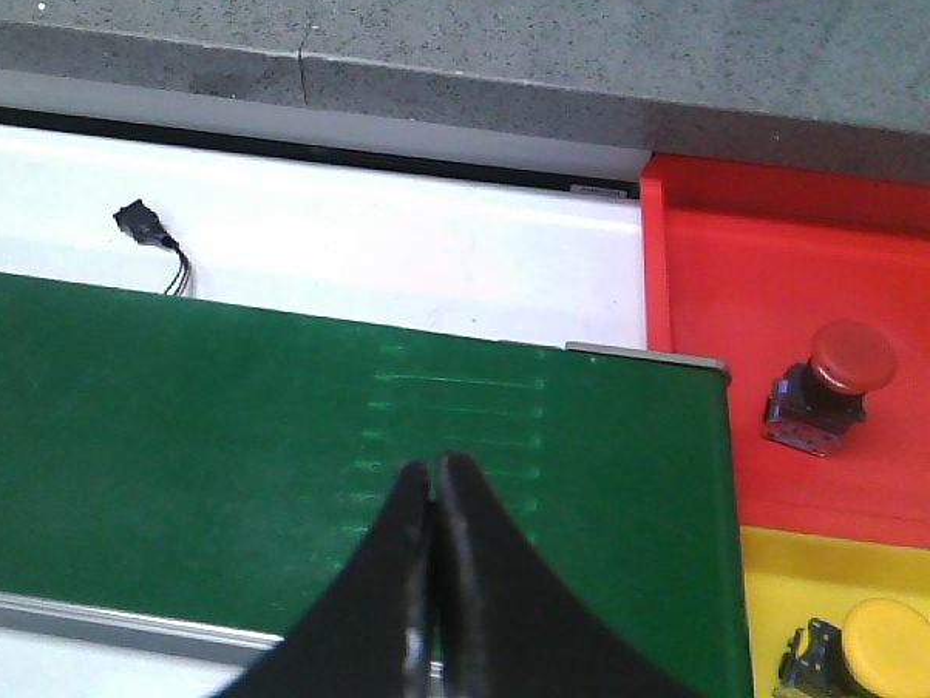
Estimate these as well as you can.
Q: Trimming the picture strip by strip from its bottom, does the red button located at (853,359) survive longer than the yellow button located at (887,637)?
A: Yes.
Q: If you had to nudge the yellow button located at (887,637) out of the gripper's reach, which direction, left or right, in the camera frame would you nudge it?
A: Right.
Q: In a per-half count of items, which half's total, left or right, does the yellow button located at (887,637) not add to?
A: Left.
